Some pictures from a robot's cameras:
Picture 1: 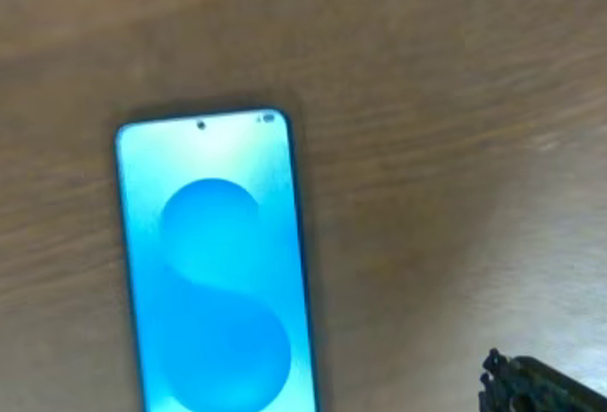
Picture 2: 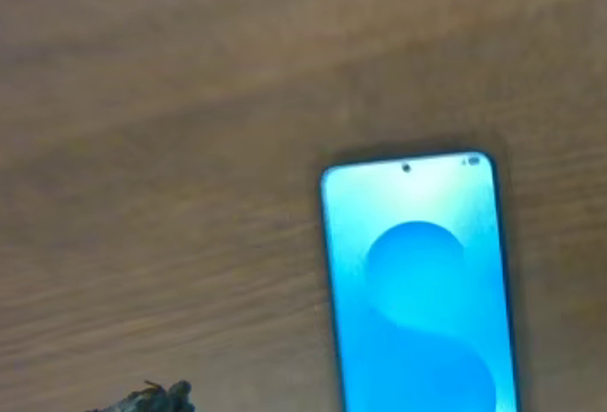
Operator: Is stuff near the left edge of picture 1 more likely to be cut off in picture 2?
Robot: no
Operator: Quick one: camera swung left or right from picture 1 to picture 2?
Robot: left
